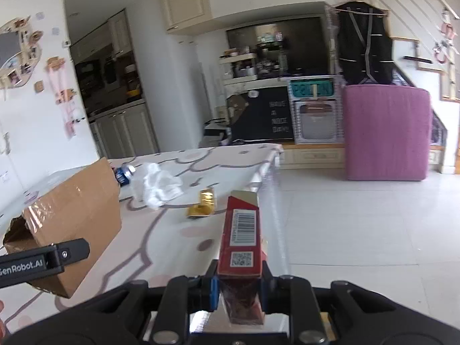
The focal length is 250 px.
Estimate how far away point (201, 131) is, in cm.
256.0
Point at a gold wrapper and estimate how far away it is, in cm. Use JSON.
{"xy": [202, 206], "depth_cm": 41.4}
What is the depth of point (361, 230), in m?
1.40
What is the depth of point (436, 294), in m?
0.87
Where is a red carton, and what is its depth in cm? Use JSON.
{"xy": [241, 240], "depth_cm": 12.4}
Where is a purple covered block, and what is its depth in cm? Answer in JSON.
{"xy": [386, 133], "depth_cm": 160.1}
